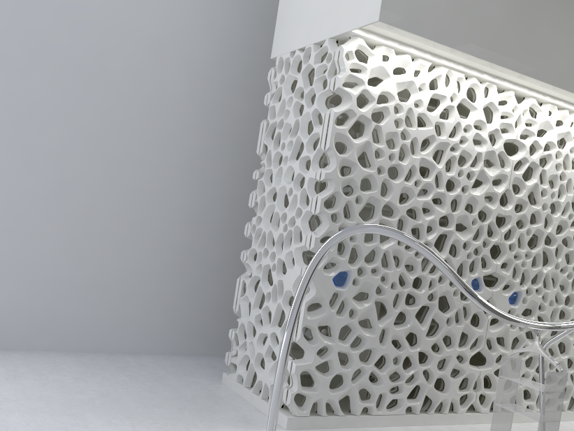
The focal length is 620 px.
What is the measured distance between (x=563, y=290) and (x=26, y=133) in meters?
5.53

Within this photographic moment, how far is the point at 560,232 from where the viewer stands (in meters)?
6.37

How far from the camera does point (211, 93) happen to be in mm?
6720

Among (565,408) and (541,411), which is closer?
(541,411)

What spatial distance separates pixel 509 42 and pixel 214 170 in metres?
3.23

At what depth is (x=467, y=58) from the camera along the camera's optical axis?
5183 mm

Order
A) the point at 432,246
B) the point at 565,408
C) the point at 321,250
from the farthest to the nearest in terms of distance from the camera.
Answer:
the point at 565,408, the point at 432,246, the point at 321,250

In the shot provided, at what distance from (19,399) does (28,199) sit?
2.08 meters

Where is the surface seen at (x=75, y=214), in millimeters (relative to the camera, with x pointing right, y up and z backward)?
(-2091, 6, -6085)

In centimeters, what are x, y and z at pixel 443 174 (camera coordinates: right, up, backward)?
(135, 36, -539)

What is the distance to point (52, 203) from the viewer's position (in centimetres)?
597

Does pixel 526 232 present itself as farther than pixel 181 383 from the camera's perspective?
Yes

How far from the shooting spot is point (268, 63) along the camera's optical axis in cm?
703

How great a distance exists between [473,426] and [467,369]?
0.54 meters

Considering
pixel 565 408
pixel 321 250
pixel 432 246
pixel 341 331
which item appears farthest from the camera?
pixel 565 408

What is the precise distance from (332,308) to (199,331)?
7.70 ft

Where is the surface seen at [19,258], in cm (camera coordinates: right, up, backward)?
(-255, -41, -585)

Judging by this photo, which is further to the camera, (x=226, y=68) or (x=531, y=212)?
(x=226, y=68)

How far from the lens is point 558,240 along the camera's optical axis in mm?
6180

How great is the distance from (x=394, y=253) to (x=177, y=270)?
254 cm

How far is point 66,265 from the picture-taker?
607cm

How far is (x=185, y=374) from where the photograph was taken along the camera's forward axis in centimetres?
596

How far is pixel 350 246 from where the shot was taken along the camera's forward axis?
495 centimetres
